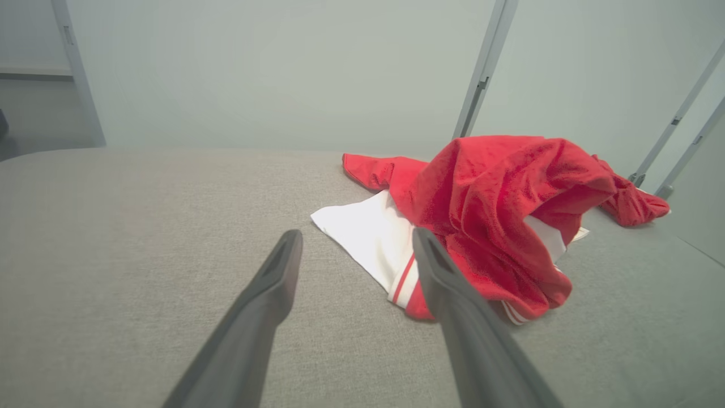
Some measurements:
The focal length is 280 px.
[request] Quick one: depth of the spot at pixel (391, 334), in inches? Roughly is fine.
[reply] 8 in.
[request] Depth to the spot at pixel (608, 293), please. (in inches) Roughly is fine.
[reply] 11 in.
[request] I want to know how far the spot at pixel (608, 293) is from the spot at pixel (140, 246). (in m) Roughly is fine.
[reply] 0.45 m.
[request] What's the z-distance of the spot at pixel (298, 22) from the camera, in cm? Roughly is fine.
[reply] 62 cm.
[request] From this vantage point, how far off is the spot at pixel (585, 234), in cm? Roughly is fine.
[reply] 37 cm.
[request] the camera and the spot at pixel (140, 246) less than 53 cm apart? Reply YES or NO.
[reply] YES.
